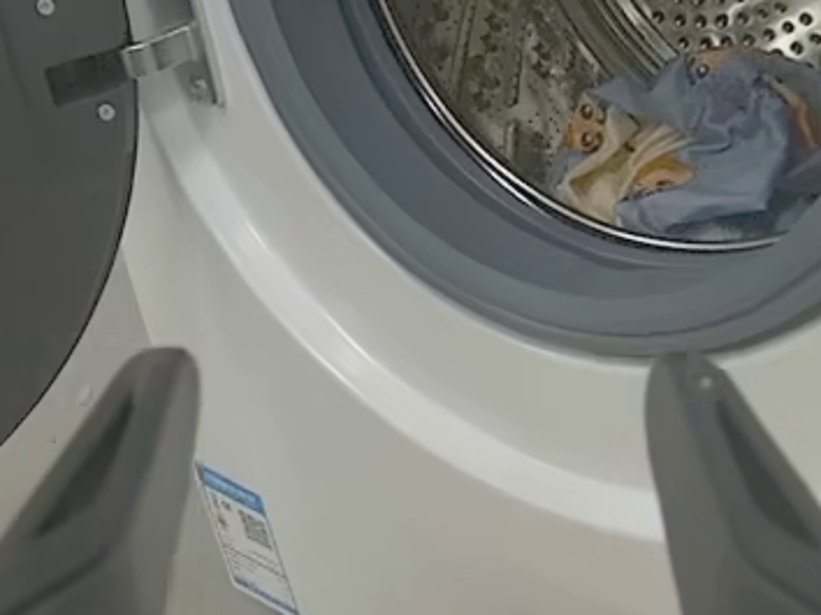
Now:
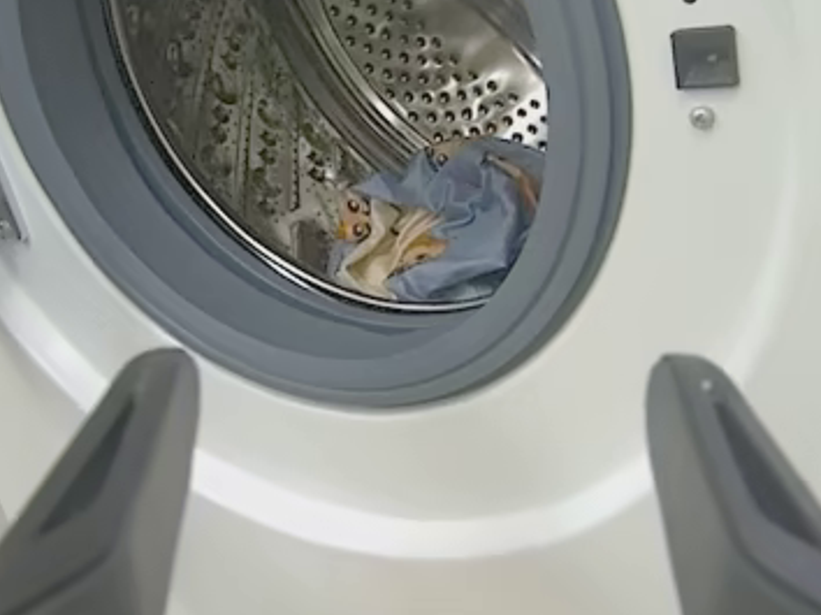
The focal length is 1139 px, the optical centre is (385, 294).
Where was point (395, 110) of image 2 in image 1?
[638, 7]
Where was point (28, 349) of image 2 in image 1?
[212, 227]
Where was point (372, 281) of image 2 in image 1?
[597, 203]
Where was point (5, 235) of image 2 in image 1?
[200, 96]
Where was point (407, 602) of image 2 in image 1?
[587, 572]
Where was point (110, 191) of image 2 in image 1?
[320, 61]
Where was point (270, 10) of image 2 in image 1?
out of view
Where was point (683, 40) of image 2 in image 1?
out of view
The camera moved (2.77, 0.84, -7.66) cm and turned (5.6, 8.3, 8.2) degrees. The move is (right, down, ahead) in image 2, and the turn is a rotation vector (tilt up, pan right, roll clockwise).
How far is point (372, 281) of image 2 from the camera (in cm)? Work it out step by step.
Same point in image 1: (597, 203)
Lens distortion: small
With the camera's turn undone = (597, 203) rotated by (-5.6, -8.3, -8.2) degrees = (423, 298)
Parallax in x = 423 - 372 = 51 px
Pixels from centre = 423 - 385 = 38 px
Depth = (focal length * move right - pixels from centre * move ahead) / parallax = (1139 * 2.77 - 38 * (-7.66)) / 51 = (3155.03 - (-291.08)) / 51 = 3446.11 / 51 = 67.6 cm
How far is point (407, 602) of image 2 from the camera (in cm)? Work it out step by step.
Same point in image 1: (587, 572)
Lens distortion: small
With the camera's turn undone = (587, 572) rotated by (-5.6, -8.3, -8.2) degrees = (469, 666)
Parallax in y = 666 - 602 = 64 px
Pixels from centre = 666 - 294 = 372 px
Depth = (focal length * move down - pixels from centre * move ahead) / parallax = (1139 * 0.84 - 372 * (-7.66)) / 64 = (956.76 - (-2849.52)) / 64 = 3806.28 / 64 = 59.5 cm
